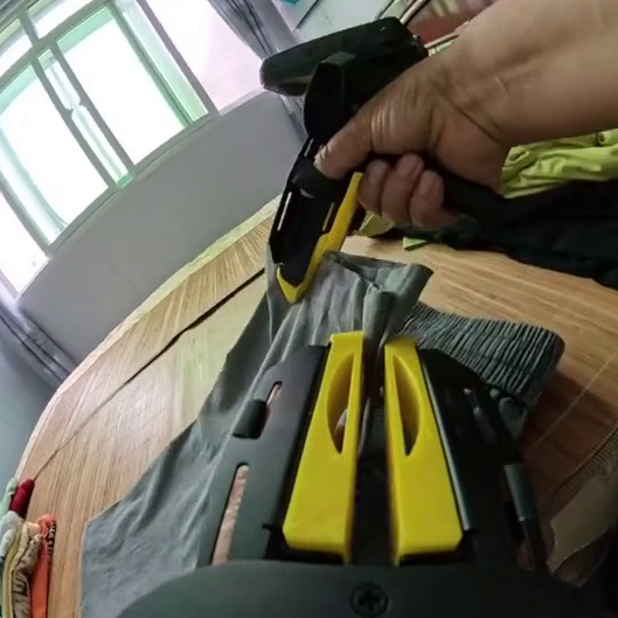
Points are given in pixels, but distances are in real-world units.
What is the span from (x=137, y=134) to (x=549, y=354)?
3.01 metres

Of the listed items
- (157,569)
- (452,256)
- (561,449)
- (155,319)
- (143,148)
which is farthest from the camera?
(143,148)

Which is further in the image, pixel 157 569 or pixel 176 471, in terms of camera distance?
pixel 176 471

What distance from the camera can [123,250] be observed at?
241.5 cm

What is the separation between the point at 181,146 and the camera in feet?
7.64

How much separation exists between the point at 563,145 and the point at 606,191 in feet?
0.32

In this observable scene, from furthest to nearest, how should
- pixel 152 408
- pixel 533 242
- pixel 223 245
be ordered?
1. pixel 223 245
2. pixel 152 408
3. pixel 533 242

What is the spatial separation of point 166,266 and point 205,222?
1.506 feet

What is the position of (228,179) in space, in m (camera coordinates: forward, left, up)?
(2.496, 0.652, 1.015)

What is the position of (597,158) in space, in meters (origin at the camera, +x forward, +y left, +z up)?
(0.289, -0.351, 0.207)

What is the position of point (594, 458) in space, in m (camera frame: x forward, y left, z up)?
(0.161, -0.203, -0.105)

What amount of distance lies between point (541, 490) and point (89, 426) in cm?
112.2

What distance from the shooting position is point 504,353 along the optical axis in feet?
0.75

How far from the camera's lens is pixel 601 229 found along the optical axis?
29.4 centimetres

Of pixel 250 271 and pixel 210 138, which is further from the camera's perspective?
pixel 210 138

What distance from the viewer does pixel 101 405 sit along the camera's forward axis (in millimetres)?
945

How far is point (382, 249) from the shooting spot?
0.63 meters

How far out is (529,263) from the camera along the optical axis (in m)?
0.36

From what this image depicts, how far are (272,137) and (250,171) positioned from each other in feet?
1.09

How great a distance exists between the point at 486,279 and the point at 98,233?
2.76 meters

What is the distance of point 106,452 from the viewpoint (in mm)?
662

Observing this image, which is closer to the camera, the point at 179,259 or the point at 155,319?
the point at 155,319

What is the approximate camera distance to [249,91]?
2.47 m
